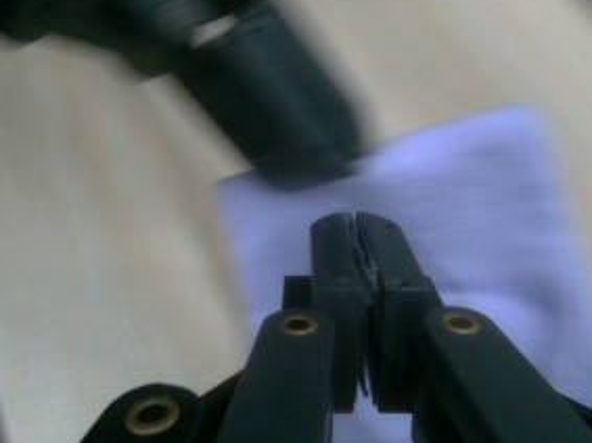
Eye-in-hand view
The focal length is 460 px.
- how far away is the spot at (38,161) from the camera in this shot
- 15.4 centimetres
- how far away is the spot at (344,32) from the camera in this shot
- 17.4 centimetres
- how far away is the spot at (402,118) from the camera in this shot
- 15.9 centimetres
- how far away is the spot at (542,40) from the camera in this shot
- 17.1 centimetres
